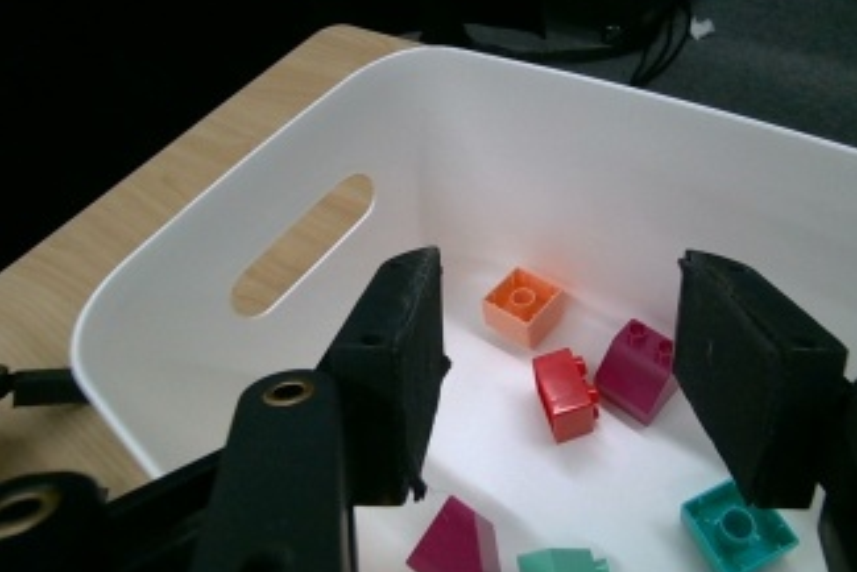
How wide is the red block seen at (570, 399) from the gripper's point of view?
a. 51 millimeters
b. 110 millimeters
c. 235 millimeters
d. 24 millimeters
d
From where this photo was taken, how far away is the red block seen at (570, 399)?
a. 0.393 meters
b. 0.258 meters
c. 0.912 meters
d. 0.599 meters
b
